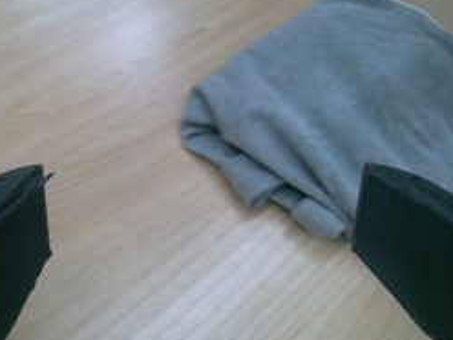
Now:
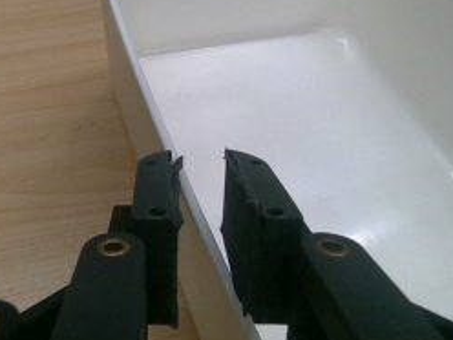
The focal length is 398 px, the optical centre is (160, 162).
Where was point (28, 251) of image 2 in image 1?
out of view
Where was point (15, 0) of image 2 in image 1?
out of view
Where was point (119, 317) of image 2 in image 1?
on the gripper
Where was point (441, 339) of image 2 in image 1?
on the gripper
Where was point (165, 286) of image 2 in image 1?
on the gripper
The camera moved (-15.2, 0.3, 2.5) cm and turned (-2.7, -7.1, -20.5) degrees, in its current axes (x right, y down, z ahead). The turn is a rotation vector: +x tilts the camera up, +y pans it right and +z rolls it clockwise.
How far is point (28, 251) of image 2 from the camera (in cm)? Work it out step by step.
In image 1: out of view, so can't triangulate
Depth by eye ≈ 18.7 cm
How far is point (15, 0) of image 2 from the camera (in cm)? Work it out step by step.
In image 1: out of view, so can't triangulate
Depth by eye ≈ 28.7 cm
